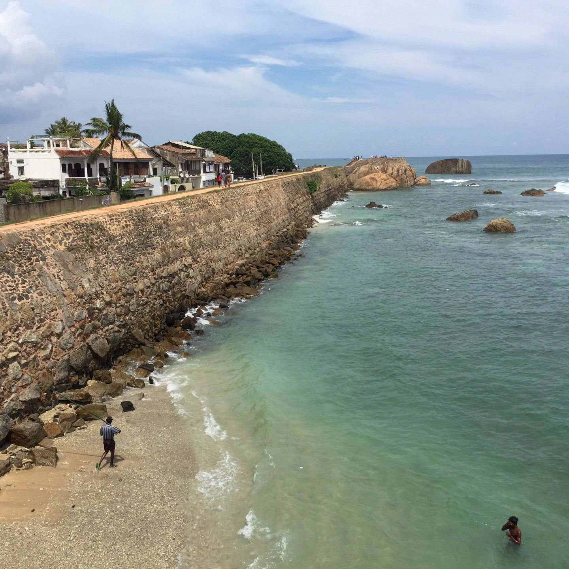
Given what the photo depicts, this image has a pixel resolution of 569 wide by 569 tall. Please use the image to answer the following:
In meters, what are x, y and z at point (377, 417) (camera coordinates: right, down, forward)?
(3.02, 4.29, 17.11)

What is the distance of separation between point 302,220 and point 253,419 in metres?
45.0

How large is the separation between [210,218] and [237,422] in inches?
846

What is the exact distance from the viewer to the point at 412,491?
1350 cm

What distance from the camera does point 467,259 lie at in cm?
4066

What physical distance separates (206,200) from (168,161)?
67.9 feet

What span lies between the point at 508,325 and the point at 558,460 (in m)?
10.9

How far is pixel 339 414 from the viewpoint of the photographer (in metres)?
17.3

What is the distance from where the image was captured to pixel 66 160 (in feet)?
134

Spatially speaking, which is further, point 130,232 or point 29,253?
point 130,232

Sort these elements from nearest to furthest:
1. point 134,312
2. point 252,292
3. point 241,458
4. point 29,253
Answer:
point 241,458 < point 29,253 < point 134,312 < point 252,292

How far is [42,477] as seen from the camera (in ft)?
44.8

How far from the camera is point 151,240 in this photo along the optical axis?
91.6 feet

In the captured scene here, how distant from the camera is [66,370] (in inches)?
731

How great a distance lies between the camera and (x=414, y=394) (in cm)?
1848

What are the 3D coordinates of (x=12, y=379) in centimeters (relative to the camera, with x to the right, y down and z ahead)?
(-846, 295, 1642)

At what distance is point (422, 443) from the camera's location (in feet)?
51.0

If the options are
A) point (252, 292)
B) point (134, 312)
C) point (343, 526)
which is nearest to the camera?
point (343, 526)

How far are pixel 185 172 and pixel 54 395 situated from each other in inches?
1590

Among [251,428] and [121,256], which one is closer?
[251,428]

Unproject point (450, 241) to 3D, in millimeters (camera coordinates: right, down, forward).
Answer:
(15410, -3986, 49188)

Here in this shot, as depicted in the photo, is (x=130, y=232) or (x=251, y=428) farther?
(x=130, y=232)

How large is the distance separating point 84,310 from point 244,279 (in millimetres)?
13777
